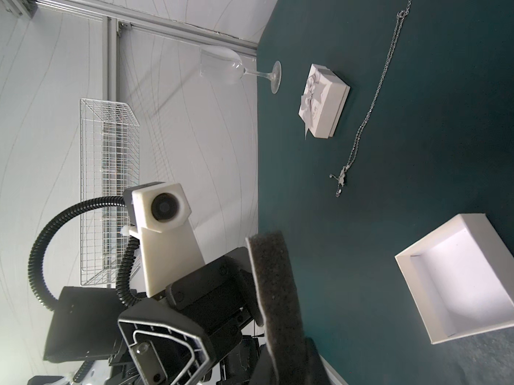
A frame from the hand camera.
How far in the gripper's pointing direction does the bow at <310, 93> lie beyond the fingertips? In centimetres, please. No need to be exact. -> 34 centimetres.
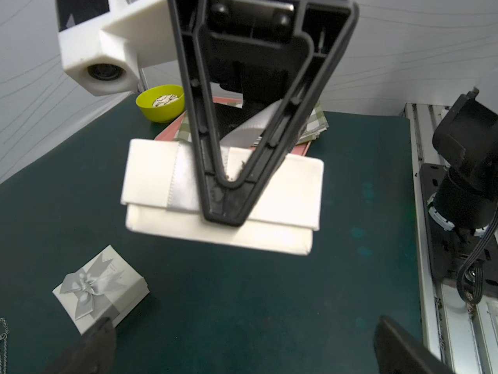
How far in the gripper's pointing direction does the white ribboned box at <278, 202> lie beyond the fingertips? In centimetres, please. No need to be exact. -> 2 centimetres.
